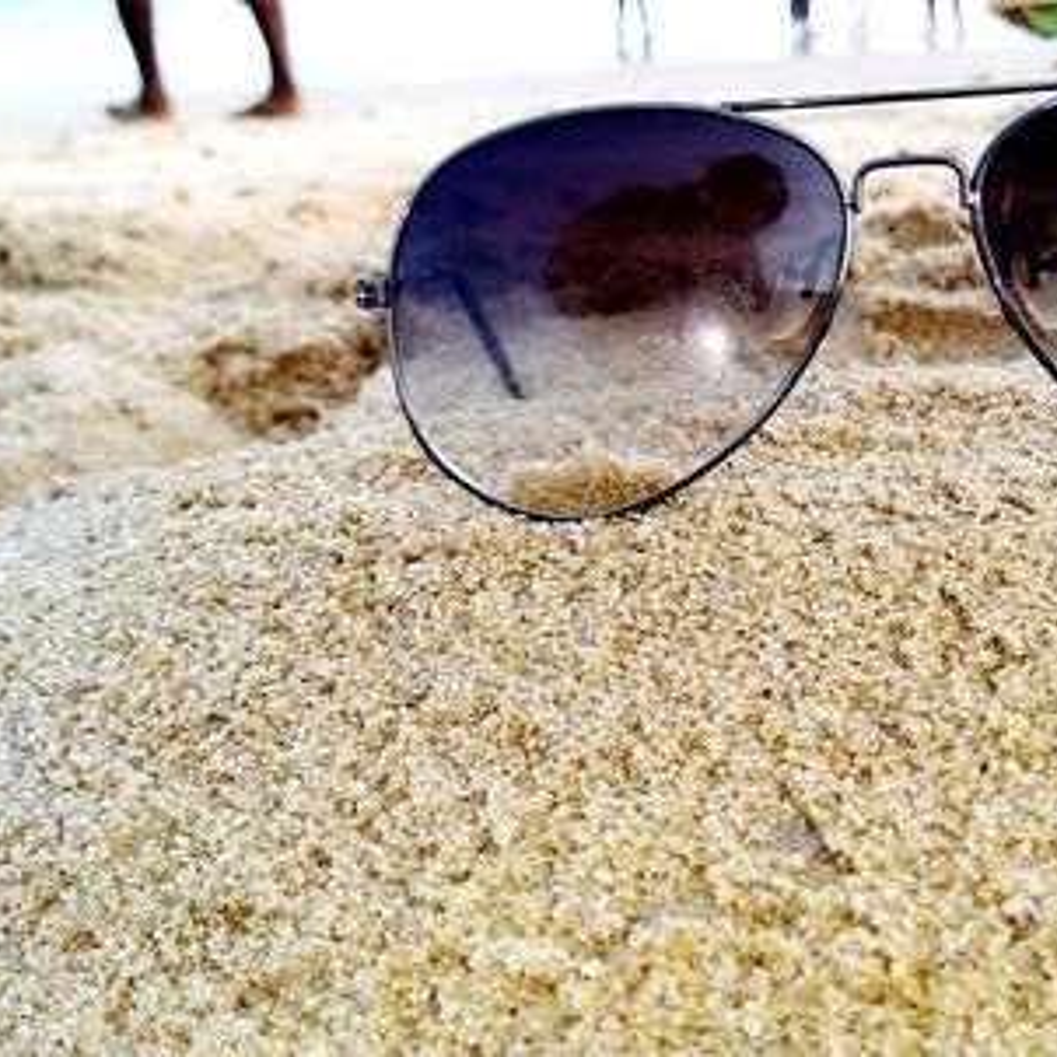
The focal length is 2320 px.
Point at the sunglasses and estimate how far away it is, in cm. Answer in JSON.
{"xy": [747, 274], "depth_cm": 32.6}
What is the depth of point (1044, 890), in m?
0.243
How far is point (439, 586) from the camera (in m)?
0.293
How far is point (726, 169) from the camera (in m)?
0.325
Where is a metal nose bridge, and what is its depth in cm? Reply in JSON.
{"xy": [908, 162], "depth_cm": 31.7}
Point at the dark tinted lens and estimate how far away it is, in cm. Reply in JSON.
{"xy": [610, 299], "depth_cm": 32.6}
